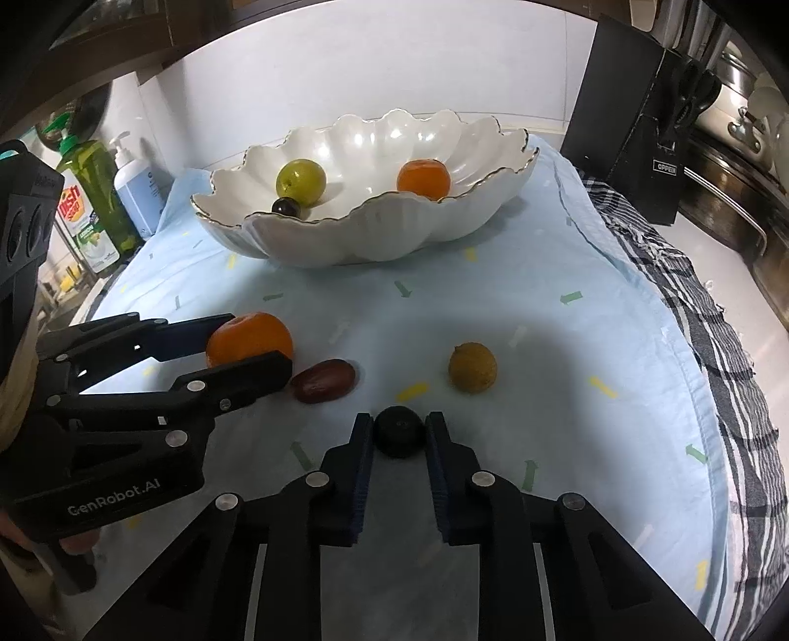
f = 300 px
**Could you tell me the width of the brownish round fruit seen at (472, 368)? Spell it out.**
two centimetres

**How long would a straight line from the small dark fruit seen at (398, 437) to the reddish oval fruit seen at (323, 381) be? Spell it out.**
five centimetres

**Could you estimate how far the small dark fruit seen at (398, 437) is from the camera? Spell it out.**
eleven centimetres

